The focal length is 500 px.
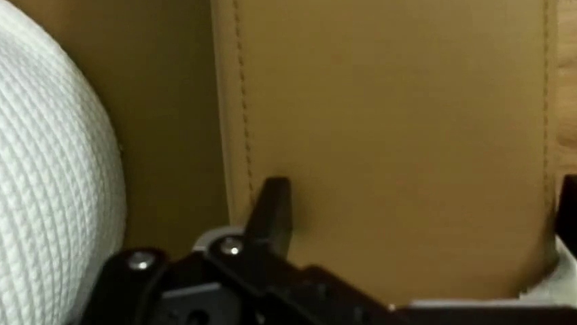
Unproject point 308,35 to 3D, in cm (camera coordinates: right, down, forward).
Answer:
(0.6, -3.8, 15.0)

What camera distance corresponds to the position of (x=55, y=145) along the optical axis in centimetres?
31.6

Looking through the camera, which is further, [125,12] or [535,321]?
[125,12]

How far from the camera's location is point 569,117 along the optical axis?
2.567 feet

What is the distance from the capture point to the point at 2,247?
0.269 metres

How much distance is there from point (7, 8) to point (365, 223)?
12.96 inches

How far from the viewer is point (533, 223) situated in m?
0.149

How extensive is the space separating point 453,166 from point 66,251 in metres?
0.259

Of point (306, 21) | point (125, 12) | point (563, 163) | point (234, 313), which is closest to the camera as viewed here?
point (234, 313)

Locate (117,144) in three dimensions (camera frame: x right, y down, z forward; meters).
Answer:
(-0.129, -0.014, 0.393)

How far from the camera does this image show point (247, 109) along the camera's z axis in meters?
0.156

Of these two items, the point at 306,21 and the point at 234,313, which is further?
the point at 306,21

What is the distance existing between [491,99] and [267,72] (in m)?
0.068

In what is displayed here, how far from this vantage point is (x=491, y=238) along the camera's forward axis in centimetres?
15.2

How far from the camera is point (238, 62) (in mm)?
154

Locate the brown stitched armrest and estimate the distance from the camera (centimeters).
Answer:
(392, 72), 14.8 centimeters

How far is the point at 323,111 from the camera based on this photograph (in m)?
0.153

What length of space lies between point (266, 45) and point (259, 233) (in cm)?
6.0

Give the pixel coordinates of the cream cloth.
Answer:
(566, 286)
